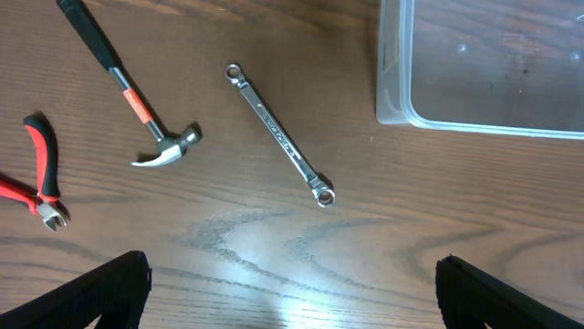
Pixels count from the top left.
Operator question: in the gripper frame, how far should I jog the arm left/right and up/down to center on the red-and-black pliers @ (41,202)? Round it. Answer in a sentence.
The sideways and vertical offset from the gripper's axis to the red-and-black pliers @ (41,202) is 24 cm to the left and 8 cm down.
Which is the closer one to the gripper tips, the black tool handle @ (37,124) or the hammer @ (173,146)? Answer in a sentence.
Out of the black tool handle @ (37,124) and the hammer @ (173,146), the TCP is closer to the hammer.
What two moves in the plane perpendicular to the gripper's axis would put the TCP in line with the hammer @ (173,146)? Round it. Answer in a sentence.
To line the gripper up with the hammer @ (173,146) in its own frame, it should move 11 cm to the left and 4 cm down.
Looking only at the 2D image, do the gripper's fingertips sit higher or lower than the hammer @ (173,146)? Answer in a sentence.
In the 2D image, the gripper's fingertips appear lower than the hammer @ (173,146).
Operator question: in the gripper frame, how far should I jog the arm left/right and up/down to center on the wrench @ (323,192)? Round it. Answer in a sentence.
The sideways and vertical offset from the gripper's axis to the wrench @ (323,192) is 3 cm to the right and 8 cm down.
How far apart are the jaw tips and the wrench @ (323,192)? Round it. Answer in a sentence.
The wrench @ (323,192) sits 20 cm from the gripper's fingertips.
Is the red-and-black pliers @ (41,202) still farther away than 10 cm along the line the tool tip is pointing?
Yes.
